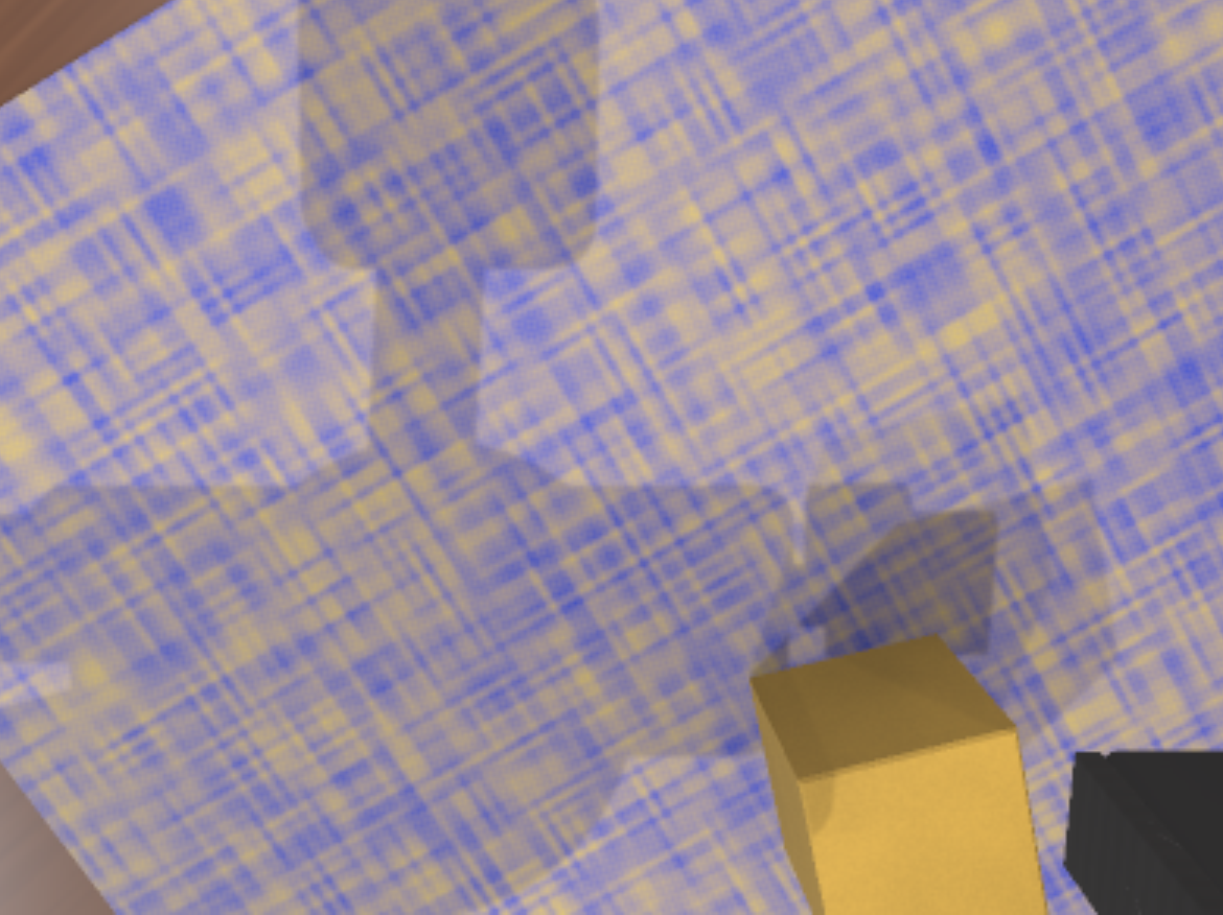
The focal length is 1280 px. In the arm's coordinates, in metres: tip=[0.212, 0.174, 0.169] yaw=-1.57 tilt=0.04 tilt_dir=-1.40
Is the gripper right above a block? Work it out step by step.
Block: pixel (898, 784)
Where the gripper would land: (483, 465)
Error right in the picture: about 0.061 m
Error up in the picture: about -0.039 m
Picture right, in the arm's axes = (cos(yaw), sin(yaw)) = (cos(-1.57), sin(-1.57)) = (0.001, -1.000)
Picture up, in the arm's axes = (-sin(yaw), cos(yaw)) = (1.000, 0.001)
Move = error right * picture right + error up * picture up = 0.061 * (0.001, -1.000) + (-0.039) * (1.000, 0.001) = (-0.039, -0.061) m
Target = tip + move = (0.212, 0.174) + (-0.039, -0.061) = (0.173, 0.113) m
Length of the move = sqrt((-0.039)^2 + (-0.061)^2) = 0.072 m
Lined up (within 0.02 m)? 0.072 >= 0.02, so no
